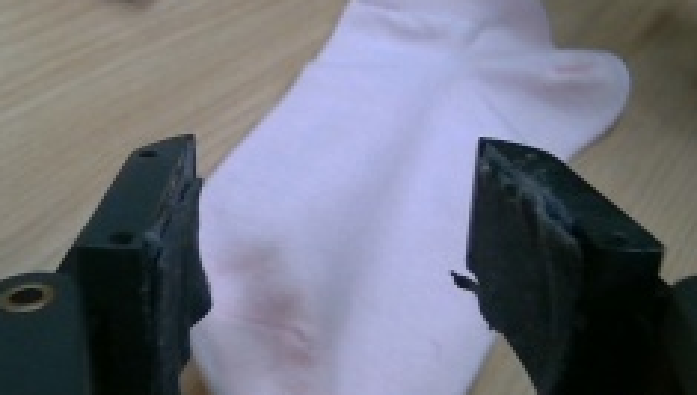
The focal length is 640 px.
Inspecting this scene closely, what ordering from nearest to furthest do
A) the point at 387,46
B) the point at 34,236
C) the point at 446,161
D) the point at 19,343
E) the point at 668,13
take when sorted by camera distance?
the point at 19,343
the point at 34,236
the point at 446,161
the point at 387,46
the point at 668,13

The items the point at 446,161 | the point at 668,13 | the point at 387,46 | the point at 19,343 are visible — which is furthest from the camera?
the point at 668,13

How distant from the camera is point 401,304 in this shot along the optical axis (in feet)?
0.490

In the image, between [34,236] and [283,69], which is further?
[283,69]

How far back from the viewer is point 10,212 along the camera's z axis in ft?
0.436

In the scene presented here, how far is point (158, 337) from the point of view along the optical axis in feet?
0.240

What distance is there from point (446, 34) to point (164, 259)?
0.166 m

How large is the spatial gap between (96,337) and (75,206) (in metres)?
0.076

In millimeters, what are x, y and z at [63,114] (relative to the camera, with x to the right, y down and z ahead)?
(-72, -21, 154)

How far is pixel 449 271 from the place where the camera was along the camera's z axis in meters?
0.160

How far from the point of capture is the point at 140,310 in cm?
7.1

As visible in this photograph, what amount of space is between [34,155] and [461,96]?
0.413ft

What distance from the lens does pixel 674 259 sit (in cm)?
19.4

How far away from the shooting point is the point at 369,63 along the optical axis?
20.0 centimetres

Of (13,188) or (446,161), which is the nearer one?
(13,188)

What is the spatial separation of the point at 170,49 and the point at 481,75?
0.326 ft

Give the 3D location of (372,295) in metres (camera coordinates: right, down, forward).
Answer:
(0.005, 0.022, 0.148)

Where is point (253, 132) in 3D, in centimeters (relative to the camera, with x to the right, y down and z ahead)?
(-2.5, -1.7, 16.7)

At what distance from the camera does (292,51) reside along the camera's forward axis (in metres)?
0.197

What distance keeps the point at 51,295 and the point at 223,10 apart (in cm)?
15.0

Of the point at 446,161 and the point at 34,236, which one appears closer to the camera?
the point at 34,236

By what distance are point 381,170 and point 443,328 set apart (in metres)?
0.044

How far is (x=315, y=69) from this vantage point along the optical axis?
0.192m
